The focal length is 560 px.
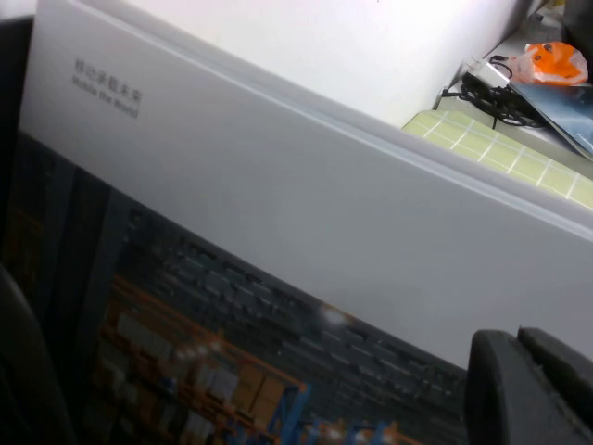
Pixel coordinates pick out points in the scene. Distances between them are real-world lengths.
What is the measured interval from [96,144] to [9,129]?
0.03 meters

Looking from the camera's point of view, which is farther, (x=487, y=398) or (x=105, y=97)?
(x=105, y=97)

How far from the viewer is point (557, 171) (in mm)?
810

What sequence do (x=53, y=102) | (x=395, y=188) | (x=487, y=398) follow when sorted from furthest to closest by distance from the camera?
(x=53, y=102)
(x=395, y=188)
(x=487, y=398)

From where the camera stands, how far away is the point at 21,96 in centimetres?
19.0

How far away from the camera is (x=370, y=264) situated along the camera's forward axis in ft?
0.54

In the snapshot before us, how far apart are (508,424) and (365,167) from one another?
0.09 meters

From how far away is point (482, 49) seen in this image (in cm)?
111.9

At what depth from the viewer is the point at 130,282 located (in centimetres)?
19.6

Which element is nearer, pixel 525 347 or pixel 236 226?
pixel 525 347

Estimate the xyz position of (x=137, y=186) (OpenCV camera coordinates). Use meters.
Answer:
(-0.052, -0.013, 0.182)

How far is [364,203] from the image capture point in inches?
6.23

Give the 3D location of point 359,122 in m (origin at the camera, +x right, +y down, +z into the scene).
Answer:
(0.017, -0.029, 0.155)

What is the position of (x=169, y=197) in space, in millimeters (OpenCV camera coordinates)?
(-41, -10, 179)

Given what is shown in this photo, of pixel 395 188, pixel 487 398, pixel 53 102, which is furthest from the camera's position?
pixel 53 102

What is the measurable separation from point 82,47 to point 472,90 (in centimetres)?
91.0

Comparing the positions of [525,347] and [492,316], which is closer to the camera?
[525,347]

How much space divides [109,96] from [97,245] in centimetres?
5.2

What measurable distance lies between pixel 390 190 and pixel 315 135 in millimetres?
26

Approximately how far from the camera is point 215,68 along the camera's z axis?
6.33 inches

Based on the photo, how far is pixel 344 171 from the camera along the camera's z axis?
0.16 metres

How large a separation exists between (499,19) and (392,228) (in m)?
1.10

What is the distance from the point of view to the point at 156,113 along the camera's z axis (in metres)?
0.17
